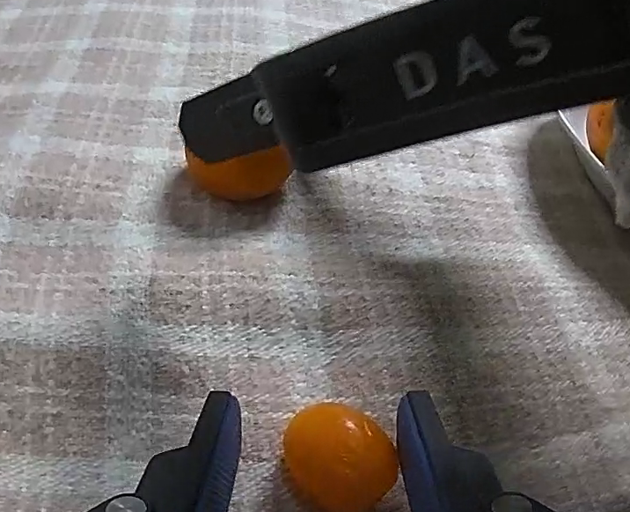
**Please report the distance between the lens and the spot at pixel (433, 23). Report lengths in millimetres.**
66 mm

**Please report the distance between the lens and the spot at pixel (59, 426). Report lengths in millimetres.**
119 mm

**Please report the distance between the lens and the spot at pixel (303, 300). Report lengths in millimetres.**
160 mm

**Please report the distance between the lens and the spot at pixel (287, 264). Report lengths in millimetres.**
169 mm

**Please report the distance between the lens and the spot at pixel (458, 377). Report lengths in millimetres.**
153 mm

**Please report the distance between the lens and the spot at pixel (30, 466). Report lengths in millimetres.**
111 mm

